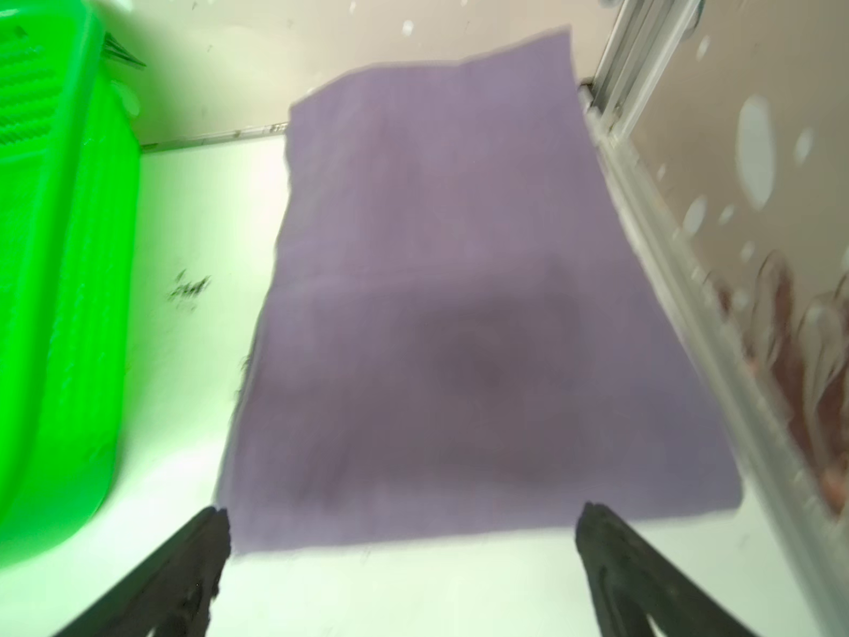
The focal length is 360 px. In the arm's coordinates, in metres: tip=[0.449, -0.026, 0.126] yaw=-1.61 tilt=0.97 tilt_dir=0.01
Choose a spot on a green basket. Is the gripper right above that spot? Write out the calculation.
Green basket: at (2, 280)
Going straight down, the gripper lands at: (421, 530)
Error right in the image ~ -0.310 m
Error up in the image ~ 0.150 m
Image right, in the arm's axes = (cos(yaw), sin(yaw)) = (cos(-1.61), sin(-1.61)) = (-0.039, -0.999)
Image up, in the arm's axes = (-sin(yaw), cos(yaw)) = (0.999, -0.039)
Move = error right * image right + error up * image up = -0.310 * (-0.039, -0.999) + 0.150 * (0.999, -0.039) = (0.162, 0.304) m
Target = tip + move = (0.449, -0.026) + (0.162, 0.304) = (0.611, 0.278) m
Length of the move = sqrt(0.162**2 + 0.304**2) = 0.344 m
Lined up (within 0.02 m)? 0.344 >= 0.02, so no
